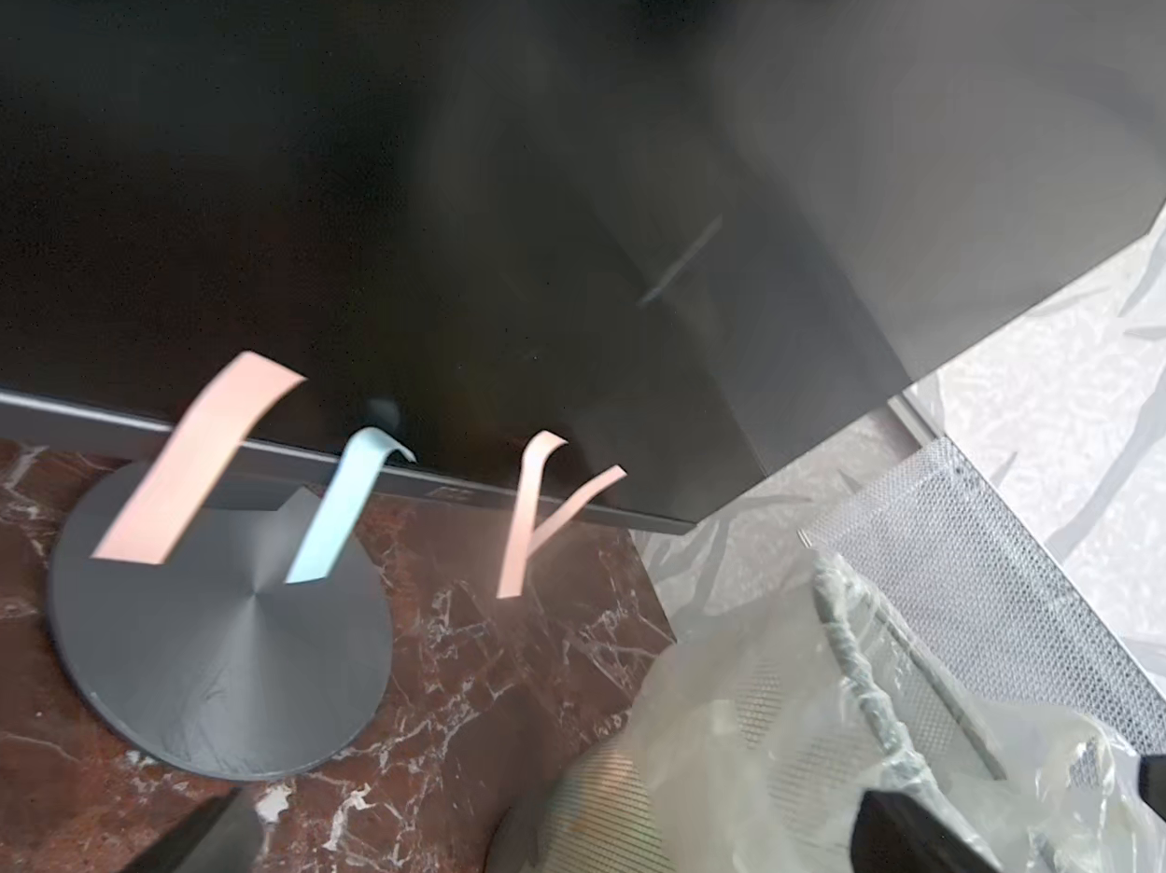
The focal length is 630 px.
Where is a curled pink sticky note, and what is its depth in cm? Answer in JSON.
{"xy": [249, 386], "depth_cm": 17.9}
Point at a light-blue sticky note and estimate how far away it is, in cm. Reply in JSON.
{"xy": [367, 448], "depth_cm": 22.8}
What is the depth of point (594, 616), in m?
0.692
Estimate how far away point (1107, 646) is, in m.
0.582
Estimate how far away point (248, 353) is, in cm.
17.0
